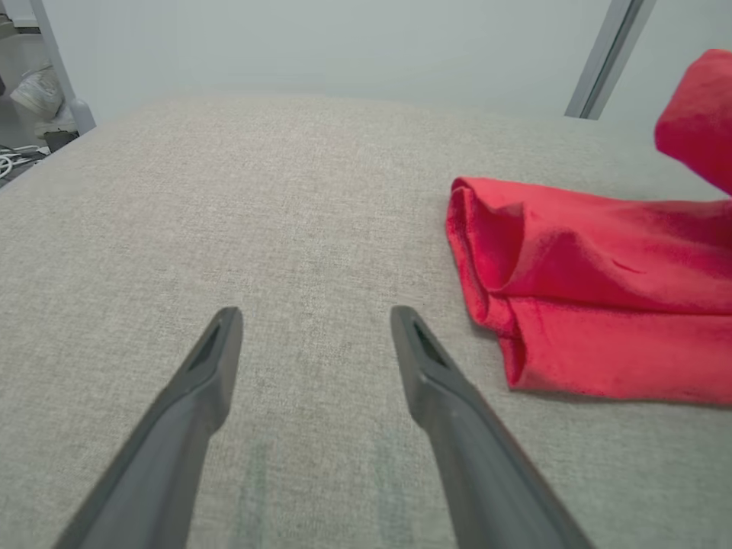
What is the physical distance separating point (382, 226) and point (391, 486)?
0.142 meters

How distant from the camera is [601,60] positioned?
66.4 cm

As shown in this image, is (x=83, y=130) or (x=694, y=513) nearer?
(x=694, y=513)

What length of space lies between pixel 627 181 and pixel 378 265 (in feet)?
0.721

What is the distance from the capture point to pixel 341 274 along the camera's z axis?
19.8 cm

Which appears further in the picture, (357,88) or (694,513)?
(357,88)

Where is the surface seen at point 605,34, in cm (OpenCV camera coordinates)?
(38.2, -38.5, 63.8)

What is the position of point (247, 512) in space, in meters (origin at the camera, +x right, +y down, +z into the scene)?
(-0.041, 0.084, 0.123)

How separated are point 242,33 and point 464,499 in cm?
78.2

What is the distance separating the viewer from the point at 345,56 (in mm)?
666

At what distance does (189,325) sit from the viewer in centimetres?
16.9

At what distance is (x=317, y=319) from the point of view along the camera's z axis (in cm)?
17.8

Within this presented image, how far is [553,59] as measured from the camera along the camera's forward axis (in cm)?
66.1

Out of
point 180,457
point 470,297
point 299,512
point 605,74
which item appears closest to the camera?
point 180,457

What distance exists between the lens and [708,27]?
0.620 metres

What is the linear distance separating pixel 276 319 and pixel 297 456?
6.4 cm

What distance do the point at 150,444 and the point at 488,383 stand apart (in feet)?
0.450

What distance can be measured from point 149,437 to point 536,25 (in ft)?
2.540

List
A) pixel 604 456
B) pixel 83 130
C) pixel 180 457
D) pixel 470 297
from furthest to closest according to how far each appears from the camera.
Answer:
pixel 83 130 → pixel 470 297 → pixel 604 456 → pixel 180 457

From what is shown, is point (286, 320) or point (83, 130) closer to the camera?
point (286, 320)

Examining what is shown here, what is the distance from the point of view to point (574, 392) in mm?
163

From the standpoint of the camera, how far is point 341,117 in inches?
14.46

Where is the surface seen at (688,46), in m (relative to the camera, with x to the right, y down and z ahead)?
(0.520, -0.369, 0.641)
